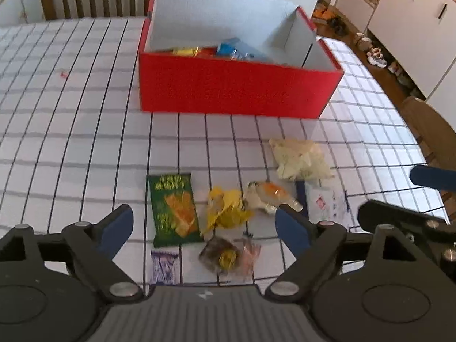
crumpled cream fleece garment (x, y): not in view
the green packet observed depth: 11.4 inches
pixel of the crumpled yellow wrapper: 226,206
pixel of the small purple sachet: 164,266
